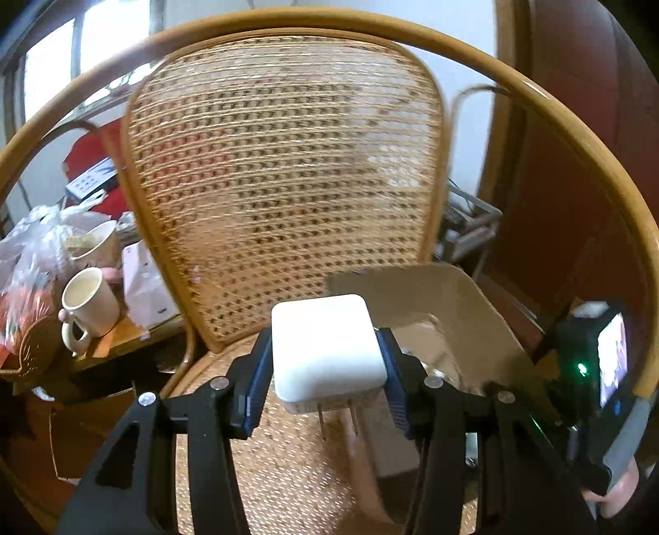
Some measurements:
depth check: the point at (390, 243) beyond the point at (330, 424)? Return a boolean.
True
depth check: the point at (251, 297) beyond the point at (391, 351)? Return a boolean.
True
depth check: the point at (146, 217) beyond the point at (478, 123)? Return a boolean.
False
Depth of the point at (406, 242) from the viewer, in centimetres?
31.8
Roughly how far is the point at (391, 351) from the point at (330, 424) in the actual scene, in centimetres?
18.2
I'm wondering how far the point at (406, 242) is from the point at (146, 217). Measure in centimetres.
31.8
